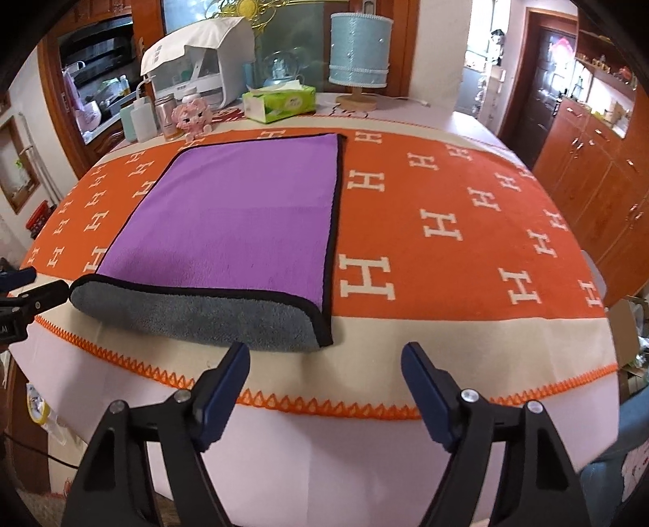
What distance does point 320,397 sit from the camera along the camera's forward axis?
0.16 metres

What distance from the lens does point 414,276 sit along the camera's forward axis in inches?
8.51

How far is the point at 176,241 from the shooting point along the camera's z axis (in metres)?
0.23

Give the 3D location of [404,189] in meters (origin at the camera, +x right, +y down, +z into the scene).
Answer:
(0.100, -0.113, 0.290)

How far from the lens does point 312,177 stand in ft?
0.96

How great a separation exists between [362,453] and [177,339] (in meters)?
0.17

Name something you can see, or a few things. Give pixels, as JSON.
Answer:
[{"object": "grey band", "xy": [195, 316]}]

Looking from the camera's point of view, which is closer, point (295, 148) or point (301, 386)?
point (301, 386)

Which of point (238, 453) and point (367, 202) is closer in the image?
point (238, 453)

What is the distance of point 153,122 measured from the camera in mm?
444

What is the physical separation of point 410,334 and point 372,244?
0.314ft

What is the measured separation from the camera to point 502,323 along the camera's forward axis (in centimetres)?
18.6

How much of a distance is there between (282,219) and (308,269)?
2.77 inches

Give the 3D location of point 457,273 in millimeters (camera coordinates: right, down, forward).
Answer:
(128, -5, 218)

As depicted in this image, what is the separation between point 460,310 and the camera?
0.20 meters

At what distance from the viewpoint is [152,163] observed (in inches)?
14.50

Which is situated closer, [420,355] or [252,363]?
[420,355]

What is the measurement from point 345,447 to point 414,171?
34.3 centimetres
